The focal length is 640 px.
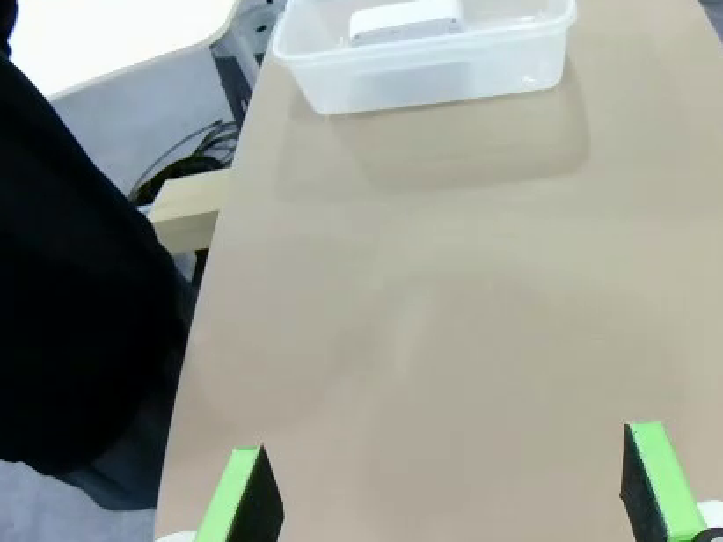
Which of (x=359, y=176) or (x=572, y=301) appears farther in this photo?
(x=359, y=176)

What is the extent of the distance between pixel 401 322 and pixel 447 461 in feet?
0.436

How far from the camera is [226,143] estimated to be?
2.311 m

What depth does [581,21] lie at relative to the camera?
733 mm

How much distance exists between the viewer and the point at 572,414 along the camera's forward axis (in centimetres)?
46.0

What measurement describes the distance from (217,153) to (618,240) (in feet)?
6.389

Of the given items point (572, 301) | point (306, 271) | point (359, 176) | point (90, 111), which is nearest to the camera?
point (572, 301)

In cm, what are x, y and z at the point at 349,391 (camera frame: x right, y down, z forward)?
(-1.1, 9.9, 52.3)

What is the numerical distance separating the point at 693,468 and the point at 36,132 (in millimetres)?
618

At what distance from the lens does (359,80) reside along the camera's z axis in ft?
2.214

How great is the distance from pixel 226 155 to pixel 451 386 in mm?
1924

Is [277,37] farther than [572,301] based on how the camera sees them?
Yes

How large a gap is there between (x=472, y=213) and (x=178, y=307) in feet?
1.280

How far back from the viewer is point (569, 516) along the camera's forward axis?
0.416 metres

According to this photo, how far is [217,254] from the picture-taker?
2.156ft

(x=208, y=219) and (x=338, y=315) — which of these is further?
(x=208, y=219)

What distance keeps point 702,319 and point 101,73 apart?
3.164ft

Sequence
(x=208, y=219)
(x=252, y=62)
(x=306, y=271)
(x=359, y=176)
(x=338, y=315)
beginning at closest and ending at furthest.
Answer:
(x=338, y=315), (x=306, y=271), (x=359, y=176), (x=252, y=62), (x=208, y=219)

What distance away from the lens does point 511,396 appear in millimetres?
482

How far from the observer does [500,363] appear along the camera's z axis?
50.2cm

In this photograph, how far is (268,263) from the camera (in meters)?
0.629

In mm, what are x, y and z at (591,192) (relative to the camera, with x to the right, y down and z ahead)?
(218, -75, 577)

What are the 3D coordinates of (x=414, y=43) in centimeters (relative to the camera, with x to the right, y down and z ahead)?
(5.0, -23.0, 61.7)
